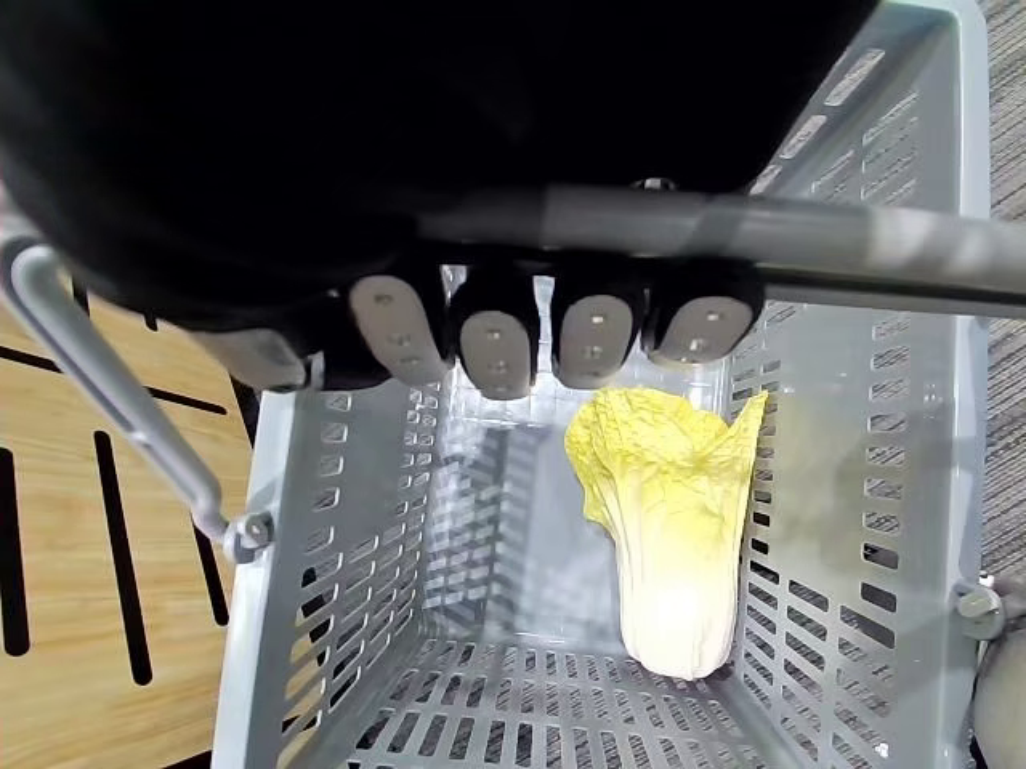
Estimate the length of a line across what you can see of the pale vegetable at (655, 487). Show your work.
True size ≈ 16.5 cm
Opposite edges: (632, 656), (669, 395)
Size in the image = √((669 - 632)² + (656 - 395)²) = 264 px
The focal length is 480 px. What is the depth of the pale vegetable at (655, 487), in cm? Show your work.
Distance = focal length · true size / size in the image = 480 · 16.5 / 264 = 30.0 cm
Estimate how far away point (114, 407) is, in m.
0.09
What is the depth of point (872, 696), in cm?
18.4
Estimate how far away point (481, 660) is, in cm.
30.9
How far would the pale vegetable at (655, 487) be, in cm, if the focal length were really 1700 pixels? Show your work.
Distance = focal length · true size / size in the image = 1700 · 16.5 / 264 = 106.2 cm
